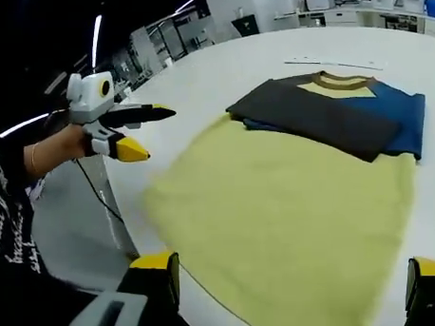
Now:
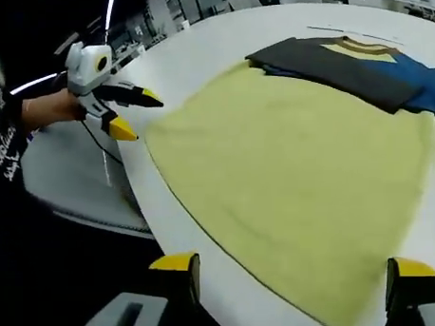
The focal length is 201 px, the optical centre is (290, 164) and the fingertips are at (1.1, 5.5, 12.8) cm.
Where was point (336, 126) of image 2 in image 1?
[315, 186]
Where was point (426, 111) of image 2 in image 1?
[405, 153]
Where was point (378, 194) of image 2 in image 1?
[356, 252]
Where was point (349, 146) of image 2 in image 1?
[328, 207]
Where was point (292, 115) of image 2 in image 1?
[273, 177]
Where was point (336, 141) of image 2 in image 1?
[315, 202]
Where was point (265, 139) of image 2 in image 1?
[250, 205]
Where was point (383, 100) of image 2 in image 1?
[361, 148]
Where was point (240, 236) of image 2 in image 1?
[237, 295]
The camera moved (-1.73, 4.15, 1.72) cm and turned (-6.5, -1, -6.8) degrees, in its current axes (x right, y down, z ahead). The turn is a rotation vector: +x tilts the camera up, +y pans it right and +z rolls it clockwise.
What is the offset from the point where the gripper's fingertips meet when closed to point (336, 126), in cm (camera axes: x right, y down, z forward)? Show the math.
Same point in image 1: (315, 186)
Lens distortion: small
With the camera's turn undone = (315, 186) rotated by (6.5, 1, 6.8) degrees = (317, 166)
Shift in y = 166 - 126 = 40 px
Pixels from centre = 166 - 164 = 2 px
Depth = (focal length × move down - pixels from centre × move ahead) / shift = (201 × 4.15 - 2 × 1.72) / 40 = (834.15 - 3.44) / 40 = 830.71 / 40 = 20.8 cm
Right of the camera ≈ 4.9 cm
Down from the camera ≈ -4.0 cm
From the fingertips = (right, down, depth) - fingertips = (4.9, -4.0, 20.8) - (1.1, 5.5, 12.8) = (3.8, -9.5, 8.0) cm
Between the fingers? no
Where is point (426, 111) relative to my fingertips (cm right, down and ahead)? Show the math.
Same point in image 1: (405, 153)
Lens distortion: too large to triangulate
Depth ≈ 19.4 cm
Right of the camera ≈ 16.2 cm
Down from the camera ≈ -6.3 cm
From the fingertips = (right, down, depth) - fingertips = (16.2, -6.3, 19.4) - (1.1, 5.5, 12.8) = (15.1, -11.8, 6.6) cm
Between the fingers? no
